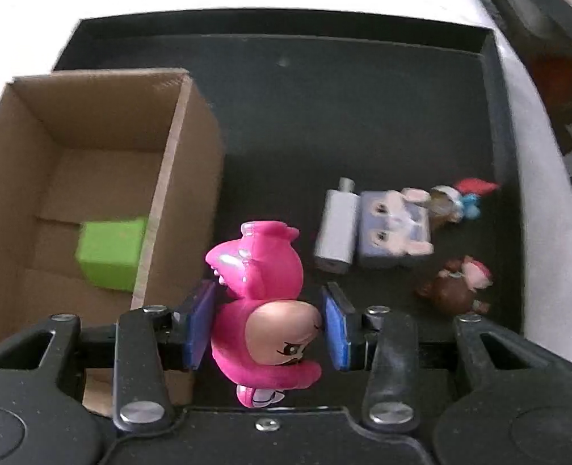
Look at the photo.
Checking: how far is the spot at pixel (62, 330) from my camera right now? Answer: The camera is 7.9 centimeters from the spot at pixel (62, 330).
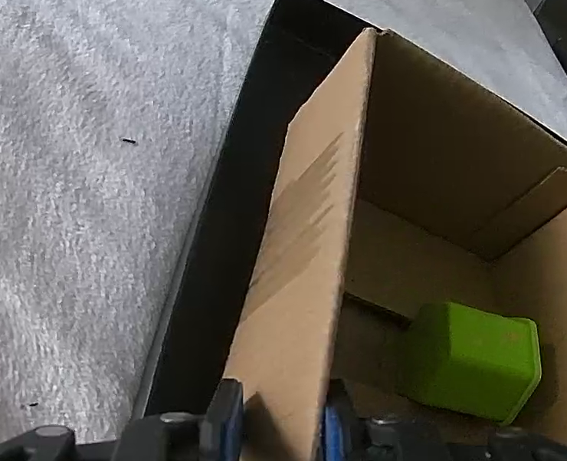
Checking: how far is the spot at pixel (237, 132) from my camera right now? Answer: The camera is 24.3 centimeters from the spot at pixel (237, 132).
